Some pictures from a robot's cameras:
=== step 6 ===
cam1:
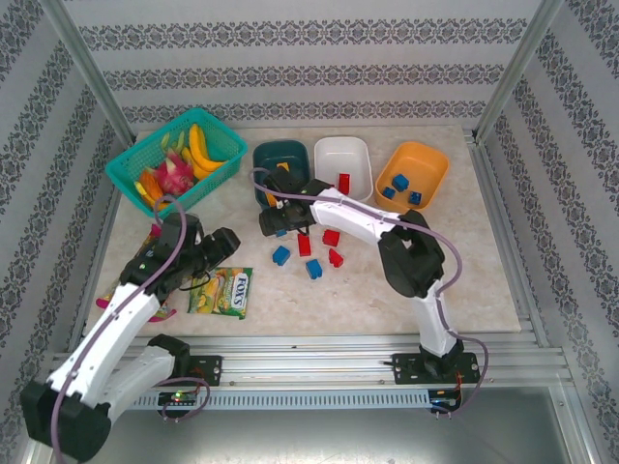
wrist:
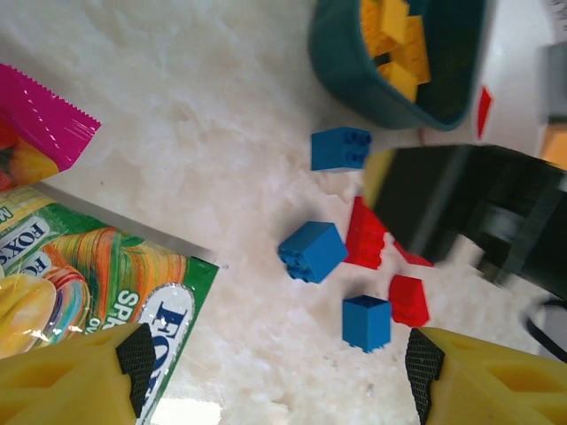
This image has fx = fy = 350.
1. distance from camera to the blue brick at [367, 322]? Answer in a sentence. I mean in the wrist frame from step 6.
The scene depth at the blue brick at [367, 322] is 30.1cm.
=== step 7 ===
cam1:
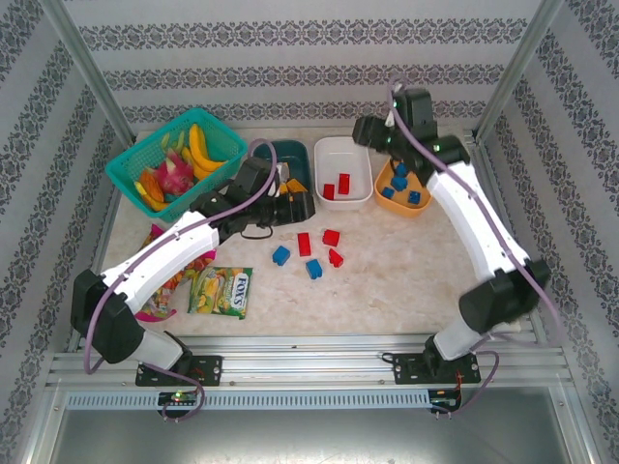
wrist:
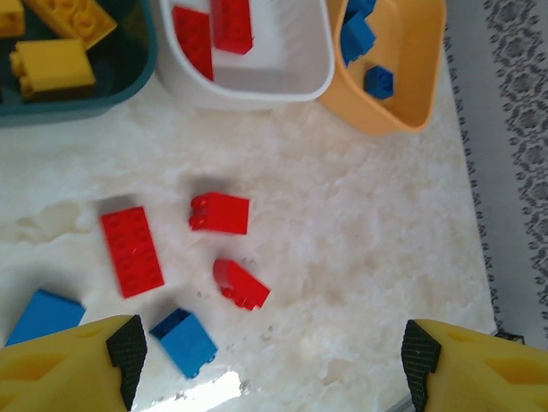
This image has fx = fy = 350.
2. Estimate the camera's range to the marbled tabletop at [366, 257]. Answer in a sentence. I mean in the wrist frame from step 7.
The distance between the camera and the marbled tabletop at [366, 257] comes out to 42.5cm.
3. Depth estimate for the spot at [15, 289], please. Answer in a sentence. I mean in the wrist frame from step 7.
Measured from the camera, the spot at [15, 289] is 23.3cm away.
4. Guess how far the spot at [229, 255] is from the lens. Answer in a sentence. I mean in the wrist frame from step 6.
The camera is separated from the spot at [229, 255] by 25.6cm.
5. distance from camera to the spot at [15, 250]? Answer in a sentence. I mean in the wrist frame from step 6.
The depth of the spot at [15, 250] is 16.3cm.
